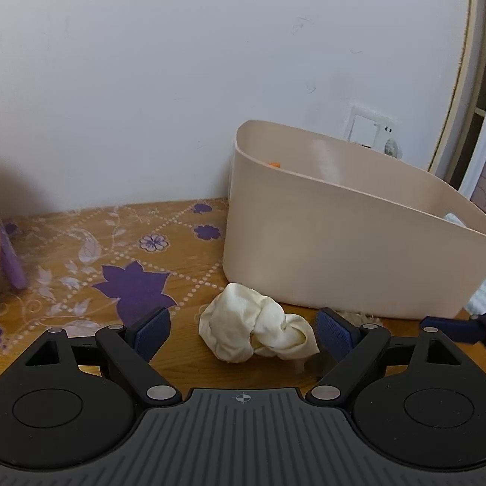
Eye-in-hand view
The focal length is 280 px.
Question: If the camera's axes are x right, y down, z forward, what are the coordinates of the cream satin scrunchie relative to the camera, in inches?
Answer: (0.0, 1.8, 6.2)

